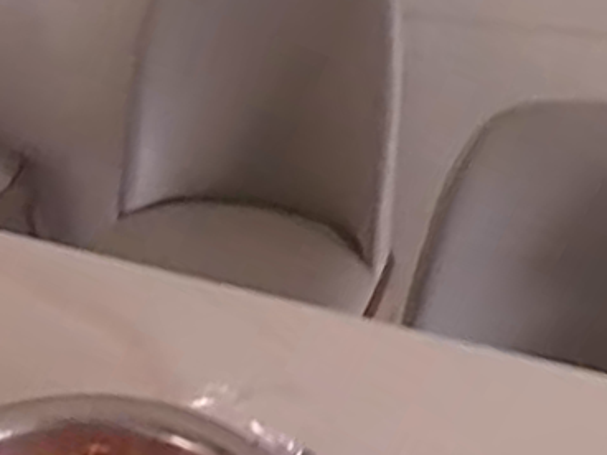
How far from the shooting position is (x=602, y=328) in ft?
3.300

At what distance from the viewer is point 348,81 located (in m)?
1.478

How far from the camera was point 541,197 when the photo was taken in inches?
39.73

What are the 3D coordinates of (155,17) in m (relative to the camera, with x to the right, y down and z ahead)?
(-0.222, -0.316, 1.576)

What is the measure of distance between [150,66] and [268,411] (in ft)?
3.048

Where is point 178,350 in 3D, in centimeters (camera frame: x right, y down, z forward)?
(-10.7, 10.6, 89.8)

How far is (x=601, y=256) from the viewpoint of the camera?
1000 mm

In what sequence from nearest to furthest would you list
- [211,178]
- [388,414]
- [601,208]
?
[388,414], [601,208], [211,178]

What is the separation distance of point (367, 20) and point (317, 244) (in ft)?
1.065

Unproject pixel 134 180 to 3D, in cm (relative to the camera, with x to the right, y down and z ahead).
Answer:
(-26.8, -7.6, 164.6)

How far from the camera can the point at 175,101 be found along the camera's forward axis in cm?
160.4

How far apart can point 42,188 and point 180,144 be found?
742mm

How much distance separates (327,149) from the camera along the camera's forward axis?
1.519 m

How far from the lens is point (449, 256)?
104.0 cm

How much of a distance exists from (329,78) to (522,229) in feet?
1.804

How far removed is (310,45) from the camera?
4.925 ft

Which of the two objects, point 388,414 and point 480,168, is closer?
point 388,414

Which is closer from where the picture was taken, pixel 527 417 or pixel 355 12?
pixel 527 417

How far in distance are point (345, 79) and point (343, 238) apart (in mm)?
225

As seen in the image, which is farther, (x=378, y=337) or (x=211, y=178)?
(x=211, y=178)

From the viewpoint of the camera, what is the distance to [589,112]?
0.981m

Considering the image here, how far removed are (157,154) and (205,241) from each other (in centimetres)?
15.6

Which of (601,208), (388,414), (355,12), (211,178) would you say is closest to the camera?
(388,414)
